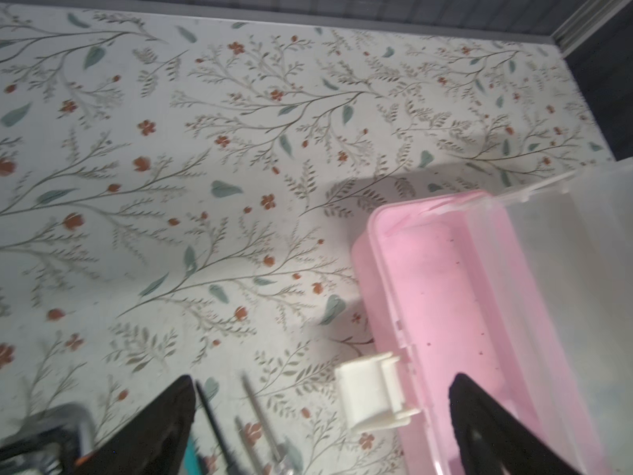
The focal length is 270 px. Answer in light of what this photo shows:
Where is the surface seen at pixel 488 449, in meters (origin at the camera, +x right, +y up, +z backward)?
(0.048, -0.055, -0.073)

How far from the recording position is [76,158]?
10.05 inches

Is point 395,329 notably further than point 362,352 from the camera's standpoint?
No

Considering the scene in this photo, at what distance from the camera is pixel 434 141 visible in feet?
1.201

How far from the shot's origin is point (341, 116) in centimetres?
34.1

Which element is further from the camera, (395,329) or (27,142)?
(27,142)

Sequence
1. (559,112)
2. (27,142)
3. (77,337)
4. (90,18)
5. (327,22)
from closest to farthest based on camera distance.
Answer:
(77,337)
(27,142)
(90,18)
(327,22)
(559,112)

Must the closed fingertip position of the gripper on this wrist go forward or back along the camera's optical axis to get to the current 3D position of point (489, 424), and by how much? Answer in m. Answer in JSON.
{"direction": "back", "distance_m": 0.022}

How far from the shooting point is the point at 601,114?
515 mm

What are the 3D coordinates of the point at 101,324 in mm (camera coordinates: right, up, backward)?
(-179, -67, -225)

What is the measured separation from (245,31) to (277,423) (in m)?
0.417

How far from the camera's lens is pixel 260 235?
275 millimetres

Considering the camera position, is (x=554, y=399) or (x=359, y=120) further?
(x=359, y=120)

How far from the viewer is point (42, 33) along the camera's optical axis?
0.281 meters

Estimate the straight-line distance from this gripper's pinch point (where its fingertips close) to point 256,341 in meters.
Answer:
0.168

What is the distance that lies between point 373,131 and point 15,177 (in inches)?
14.38

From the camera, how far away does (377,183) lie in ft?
1.068

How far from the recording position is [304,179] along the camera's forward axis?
0.305 meters

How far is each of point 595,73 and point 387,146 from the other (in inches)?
20.76

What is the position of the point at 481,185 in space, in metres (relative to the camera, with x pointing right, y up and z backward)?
(0.228, 0.067, -0.364)

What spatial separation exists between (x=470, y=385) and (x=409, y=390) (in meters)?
0.137

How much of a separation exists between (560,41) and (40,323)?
2.996ft

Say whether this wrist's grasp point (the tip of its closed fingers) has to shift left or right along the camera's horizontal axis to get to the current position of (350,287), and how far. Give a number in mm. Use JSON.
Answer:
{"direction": "right", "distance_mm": 35}

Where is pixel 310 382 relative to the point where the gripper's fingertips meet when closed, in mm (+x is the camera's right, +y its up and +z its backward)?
(-6, -75, -154)

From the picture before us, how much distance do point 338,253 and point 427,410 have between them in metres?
0.151

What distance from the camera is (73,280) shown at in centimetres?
22.9

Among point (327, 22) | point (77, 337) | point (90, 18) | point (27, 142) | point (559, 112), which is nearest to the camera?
point (77, 337)
